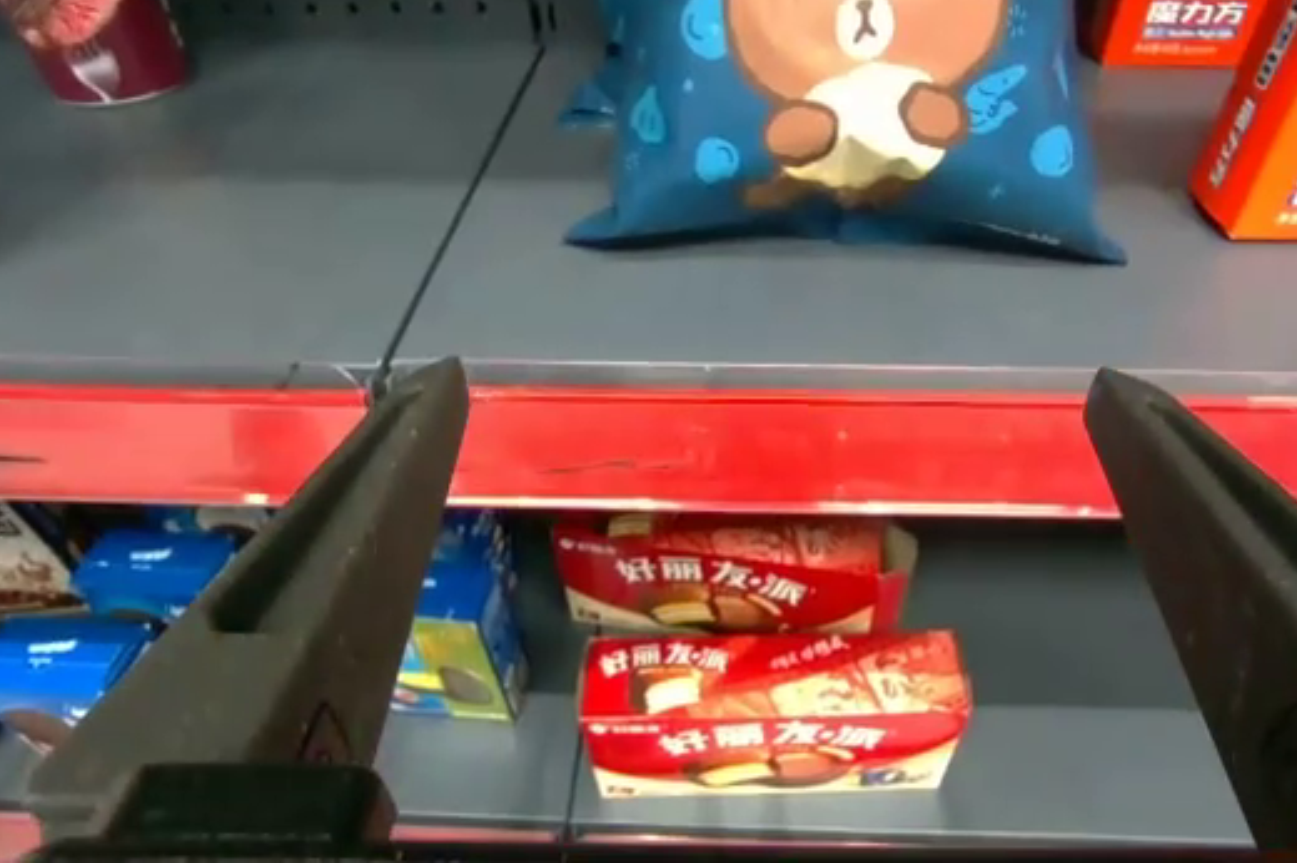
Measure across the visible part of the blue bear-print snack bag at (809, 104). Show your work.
True span ≈ 15.9 cm
Endpoints: (616, 99), (1085, 113)
Span in pixels = √((1085 − 616)² + (113 − 99)²) = 469 px
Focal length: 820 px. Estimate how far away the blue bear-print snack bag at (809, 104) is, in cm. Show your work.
Distance = focal length × true span ÷ span in pixels = 820 × 15.9 ÷ 469 = 27.8 cm
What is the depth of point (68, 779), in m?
0.062
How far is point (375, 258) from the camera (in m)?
0.312
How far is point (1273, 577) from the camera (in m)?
0.083
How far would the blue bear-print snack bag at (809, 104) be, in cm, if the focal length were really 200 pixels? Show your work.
Distance = focal length × true span ÷ span in pixels = 200 × 15.9 ÷ 469 = 6.8 cm
